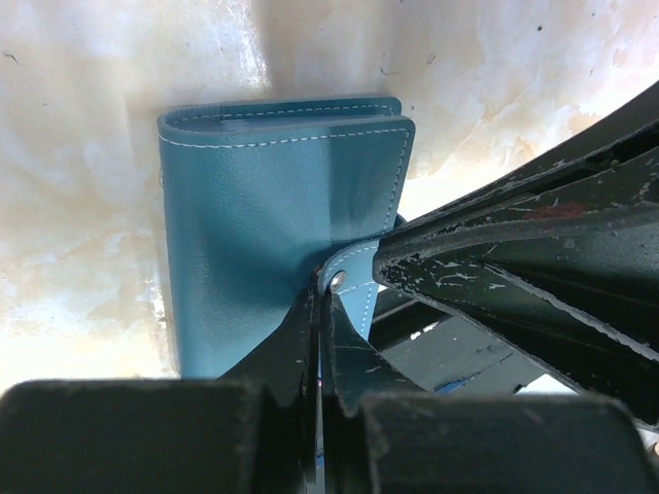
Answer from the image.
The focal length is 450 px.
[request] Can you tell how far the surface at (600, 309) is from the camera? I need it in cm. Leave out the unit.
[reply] 10.1
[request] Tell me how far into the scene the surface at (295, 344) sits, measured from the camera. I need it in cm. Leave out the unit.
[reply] 9.6
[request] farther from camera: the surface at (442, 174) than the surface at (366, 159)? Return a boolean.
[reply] true
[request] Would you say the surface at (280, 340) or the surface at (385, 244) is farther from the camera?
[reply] surface at (385, 244)
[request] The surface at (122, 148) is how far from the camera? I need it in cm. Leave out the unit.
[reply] 11.3
